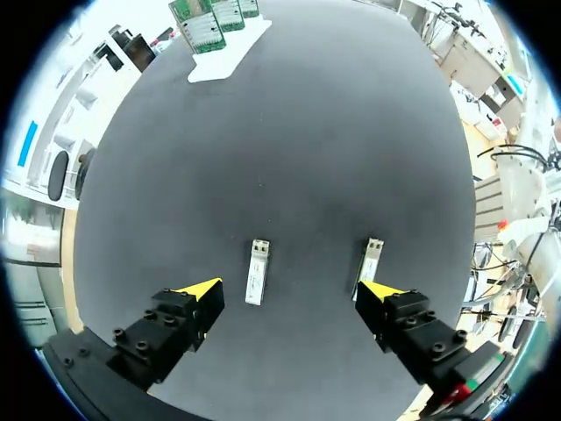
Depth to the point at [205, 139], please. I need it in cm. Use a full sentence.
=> The distance from the camera to the point at [205, 139] is 17.9cm.
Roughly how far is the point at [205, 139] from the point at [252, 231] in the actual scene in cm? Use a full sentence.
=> The vector from the point at [205, 139] to the point at [252, 231] has a length of 11.8cm.
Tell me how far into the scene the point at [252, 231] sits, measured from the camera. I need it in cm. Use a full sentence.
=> Relative to the camera, the point at [252, 231] sits at a depth of 15.5cm.
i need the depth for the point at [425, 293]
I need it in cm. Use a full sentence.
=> The depth of the point at [425, 293] is 13.3cm.
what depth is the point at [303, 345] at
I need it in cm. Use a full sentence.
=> Along the camera's viewing axis, the point at [303, 345] is 13.2cm out.
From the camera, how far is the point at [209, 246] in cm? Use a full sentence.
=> In this image, the depth of the point at [209, 246] is roughly 15.5cm.
